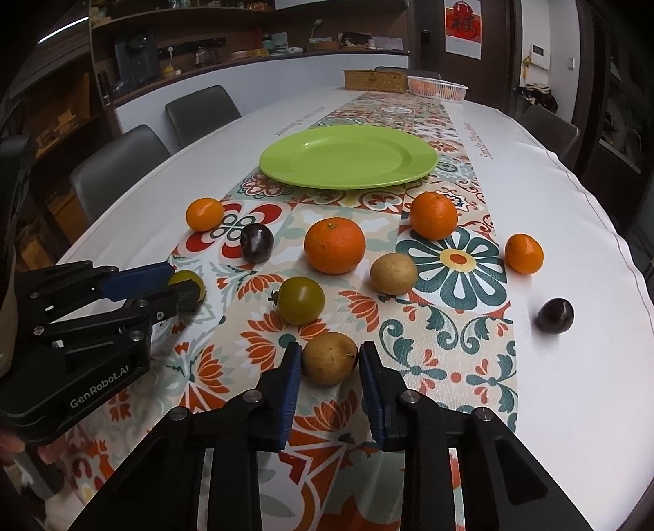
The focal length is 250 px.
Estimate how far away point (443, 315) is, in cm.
14.5
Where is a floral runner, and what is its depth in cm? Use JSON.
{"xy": [449, 260], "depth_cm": 17.4}
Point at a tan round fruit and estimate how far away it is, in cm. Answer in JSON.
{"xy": [330, 357], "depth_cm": 11.1}
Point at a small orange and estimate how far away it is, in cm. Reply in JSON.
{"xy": [523, 252], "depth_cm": 14.7}
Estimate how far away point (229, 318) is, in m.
0.155
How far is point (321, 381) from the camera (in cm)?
11.4
